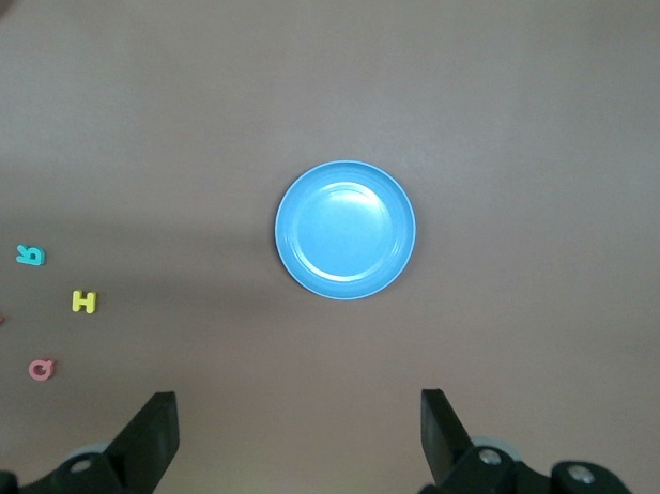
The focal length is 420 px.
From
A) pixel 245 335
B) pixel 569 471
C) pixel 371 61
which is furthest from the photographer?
pixel 245 335

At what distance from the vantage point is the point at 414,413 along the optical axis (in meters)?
0.649

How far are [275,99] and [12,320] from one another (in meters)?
0.509

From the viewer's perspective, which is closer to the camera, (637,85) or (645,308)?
(637,85)

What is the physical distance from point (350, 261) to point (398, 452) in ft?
1.053

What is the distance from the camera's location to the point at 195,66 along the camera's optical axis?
564 mm

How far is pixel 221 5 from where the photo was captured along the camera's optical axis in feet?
1.818

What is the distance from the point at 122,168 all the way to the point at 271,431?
454 mm

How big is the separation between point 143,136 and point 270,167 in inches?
7.15

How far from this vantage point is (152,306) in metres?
0.613

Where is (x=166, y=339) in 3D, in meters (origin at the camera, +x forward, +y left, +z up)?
(0.621, 0.247, -0.140)

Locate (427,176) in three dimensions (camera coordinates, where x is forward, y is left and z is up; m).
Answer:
(0.595, -0.140, 0.101)

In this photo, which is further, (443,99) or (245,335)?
(245,335)

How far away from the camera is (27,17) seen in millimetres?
550

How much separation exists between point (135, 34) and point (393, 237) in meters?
0.453

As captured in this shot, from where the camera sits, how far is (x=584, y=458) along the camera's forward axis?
669 mm

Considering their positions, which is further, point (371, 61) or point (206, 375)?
point (206, 375)

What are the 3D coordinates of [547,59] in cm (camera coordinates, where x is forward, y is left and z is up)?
(57.5, -30.4, 26.3)

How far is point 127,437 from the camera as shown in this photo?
0.116m

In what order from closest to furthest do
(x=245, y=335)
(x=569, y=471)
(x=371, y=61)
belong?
1. (x=569, y=471)
2. (x=371, y=61)
3. (x=245, y=335)

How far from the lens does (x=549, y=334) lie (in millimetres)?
637

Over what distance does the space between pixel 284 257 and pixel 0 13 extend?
50.0 centimetres

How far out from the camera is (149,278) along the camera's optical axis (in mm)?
607
